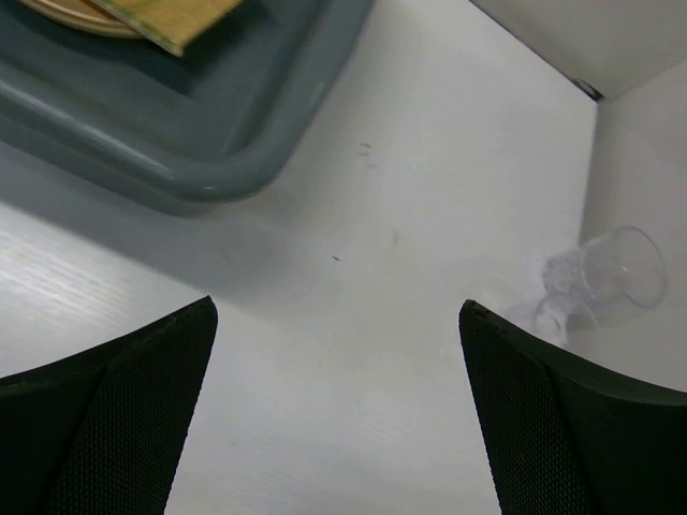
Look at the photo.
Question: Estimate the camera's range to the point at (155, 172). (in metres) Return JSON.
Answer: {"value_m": 0.188}

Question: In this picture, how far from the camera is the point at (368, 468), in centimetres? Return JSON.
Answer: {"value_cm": 34.2}

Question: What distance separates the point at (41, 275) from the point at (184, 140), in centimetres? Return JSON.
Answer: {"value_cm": 14.0}

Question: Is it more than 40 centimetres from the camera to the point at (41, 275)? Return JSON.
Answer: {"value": false}

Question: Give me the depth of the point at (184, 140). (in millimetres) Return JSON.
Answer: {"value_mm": 335}

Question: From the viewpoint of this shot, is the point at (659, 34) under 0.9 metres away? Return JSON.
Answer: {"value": true}

